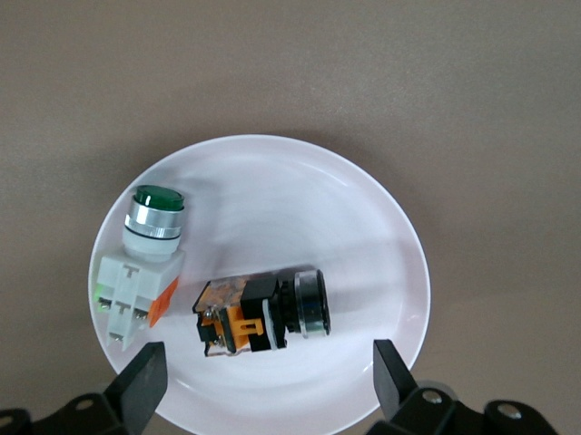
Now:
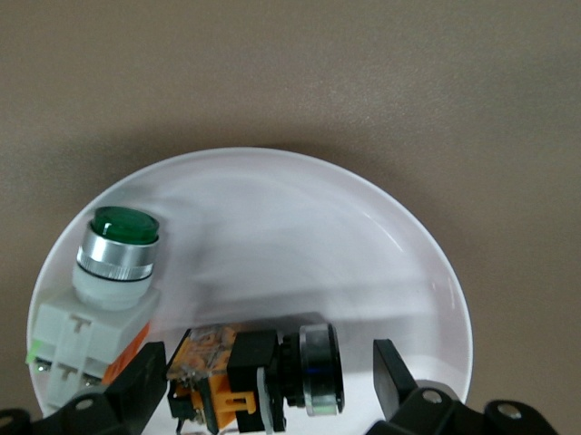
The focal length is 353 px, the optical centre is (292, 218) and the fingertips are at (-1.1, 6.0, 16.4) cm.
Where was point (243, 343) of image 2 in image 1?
[252, 286]
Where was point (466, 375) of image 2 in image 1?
[425, 313]
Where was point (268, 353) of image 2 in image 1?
[270, 290]
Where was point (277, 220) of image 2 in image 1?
[276, 192]
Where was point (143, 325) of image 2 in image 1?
[175, 277]
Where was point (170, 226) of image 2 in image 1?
[192, 199]
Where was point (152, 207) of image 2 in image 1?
[178, 185]
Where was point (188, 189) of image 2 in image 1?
[206, 170]
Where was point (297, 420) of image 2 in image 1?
[295, 342]
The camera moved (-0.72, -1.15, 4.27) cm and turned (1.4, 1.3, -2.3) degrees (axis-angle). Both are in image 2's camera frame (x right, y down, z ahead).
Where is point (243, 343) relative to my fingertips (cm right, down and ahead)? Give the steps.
Same point in image 1: (252, 286)
Lens distortion: small
Corrected for the turn = (252, 286) rotated by (-1.4, -1.3, 2.3) degrees = (241, 293)
Parallax in y = 293 − 343 = -50 px
Pixels from centre = 293 − 218 = 75 px
Depth = (focal length × move down − pixels from centre × move ahead) / parallax = (353 × (-1.15) − 75 × 4.27) / (-50) = (-405.95 − 320.25) / (-50) = -726.2 / (-50) = 14.5 cm
Right of the camera = (x − centre x) × depth / focal length = (243 − 292) × 14.5 / 353 = -2.0 cm
Down from the camera = (y − centre y) × depth / focal length = (343 − 218) × 14.5 / 353 = 5.1 cm
From the fingertips = (right, down, depth) − fingertips = (-2.0, 5.1, 14.5) − (-1.1, 6.0, 16.4) = (-0.9, -0.9, -1.9) cm
Is that point where the fingertips would close? maybe
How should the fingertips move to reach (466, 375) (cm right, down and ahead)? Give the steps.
Same point in image 1: (425, 313)
Lens distortion: small
Corrected for the turn = (425, 313) rotated by (-1.4, -1.3, 2.3) degrees = (413, 327)
Parallax in x = 413 − 466 = -53 px
Pixels from centre = 413 − 292 = 121 px
Depth = (focal length × move right − pixels from centre × move ahead) / parallax = (353 × (-0.72) − 121 × 4.27) / (-53) = (-254.16 − 516.67) / (-53) = -770.83 / (-53) = 14.5 cm
Right of the camera = (x − centre x) × depth / focal length = (466 − 292) × 14.5 / 353 = 7.1 cm
Down from the camera = (y − centre y) × depth / focal length = (375 − 218) × 14.5 / 353 = 6.4 cm
From the fingertips = (right, down, depth) − fingertips = (7.1, 6.4, 14.5) − (-1.1, 6.0, 16.4) = (8.2, 0.4, -1.9) cm
Is that point where the fingertips would close? no
